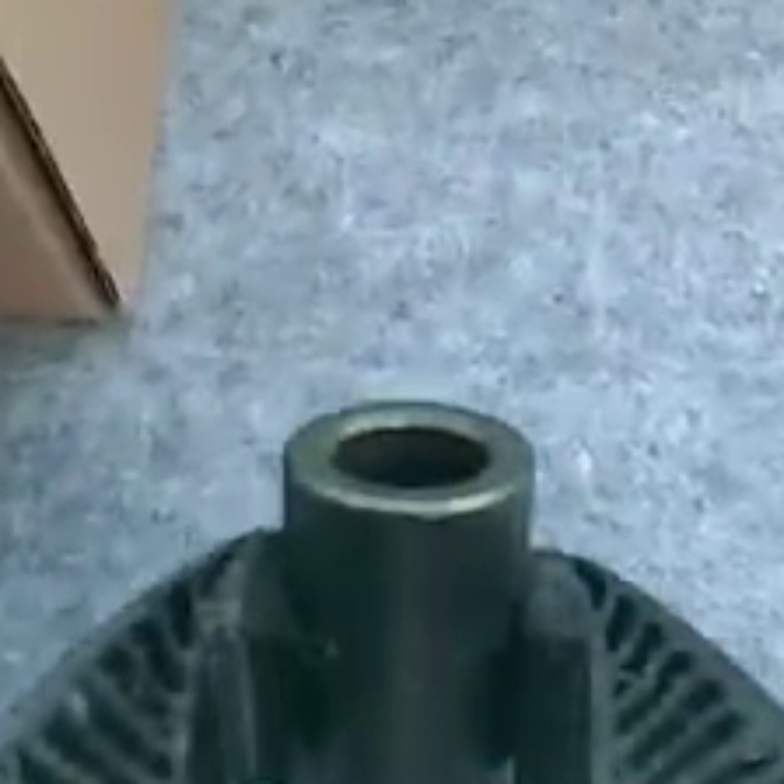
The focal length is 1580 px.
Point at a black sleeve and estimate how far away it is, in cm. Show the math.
Pixel: (407, 635)
Opposite edges: (286, 653), (521, 663)
Size in the image = √((521 - 286)² + (663 - 653)²) = 235 px
Real size ≈ 1.8 cm
Distance from the camera = focal length × real size / size in the image = 1580 × 1.8 / 235 = 12.1 cm
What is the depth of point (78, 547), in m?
0.194
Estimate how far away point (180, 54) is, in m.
0.230
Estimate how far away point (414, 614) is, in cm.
11.4
